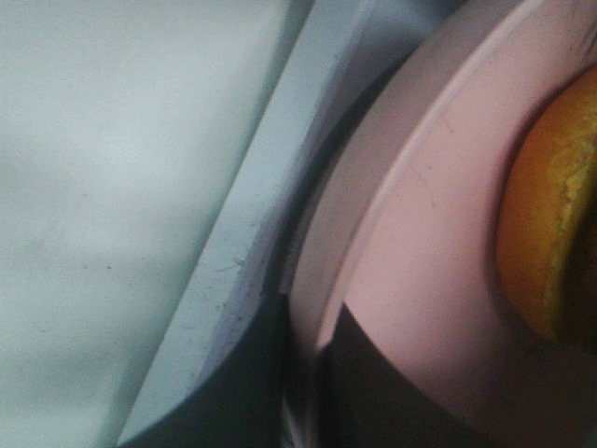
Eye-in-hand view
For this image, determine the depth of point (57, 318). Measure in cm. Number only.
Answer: 18.9
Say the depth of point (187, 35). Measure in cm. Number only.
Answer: 19.0
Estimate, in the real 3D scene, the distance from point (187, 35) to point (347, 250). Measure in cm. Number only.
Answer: 14.6
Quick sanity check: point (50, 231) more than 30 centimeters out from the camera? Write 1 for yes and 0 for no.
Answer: 0
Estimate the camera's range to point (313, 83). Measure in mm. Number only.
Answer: 181
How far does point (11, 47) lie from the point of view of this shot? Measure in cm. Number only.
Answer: 15.3
